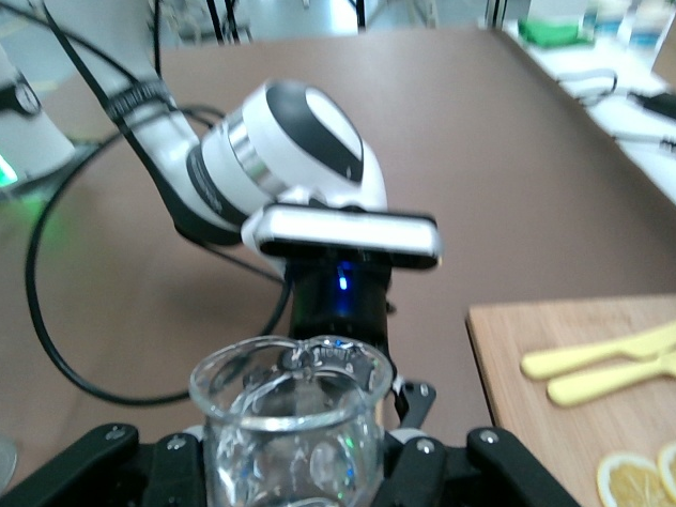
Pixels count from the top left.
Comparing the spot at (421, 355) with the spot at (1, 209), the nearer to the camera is the spot at (421, 355).
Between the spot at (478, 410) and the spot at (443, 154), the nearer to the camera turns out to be the spot at (478, 410).
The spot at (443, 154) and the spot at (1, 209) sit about 0.716 meters from each other.
